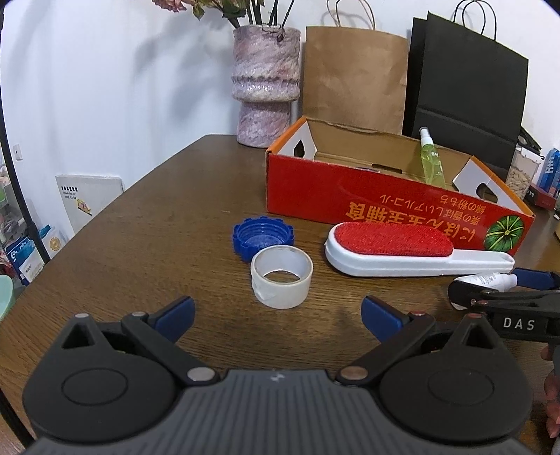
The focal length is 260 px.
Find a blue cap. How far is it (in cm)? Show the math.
Location: (255, 234)
Endpoints: (233, 245), (288, 225)
Size in pixels = √((288 - 233)² + (245 - 225)²) = 59 px
True size ≈ 5.4 cm
Distance = focal length × true size / size in pixels = 260 × 5.4 / 59 = 23.8 cm
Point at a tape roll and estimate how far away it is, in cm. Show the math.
Location: (279, 258)
Endpoints: (273, 308), (286, 245)
Size in pixels = √((286 - 273)² + (308 - 245)²) = 64 px
True size ≈ 5.0 cm
Distance = focal length × true size / size in pixels = 260 × 5.0 / 64 = 20.3 cm
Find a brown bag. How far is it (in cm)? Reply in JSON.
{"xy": [354, 70], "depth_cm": 41.0}
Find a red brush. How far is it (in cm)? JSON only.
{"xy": [358, 248], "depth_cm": 20.3}
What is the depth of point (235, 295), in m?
0.197
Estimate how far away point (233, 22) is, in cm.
35.3
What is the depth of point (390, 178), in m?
0.230
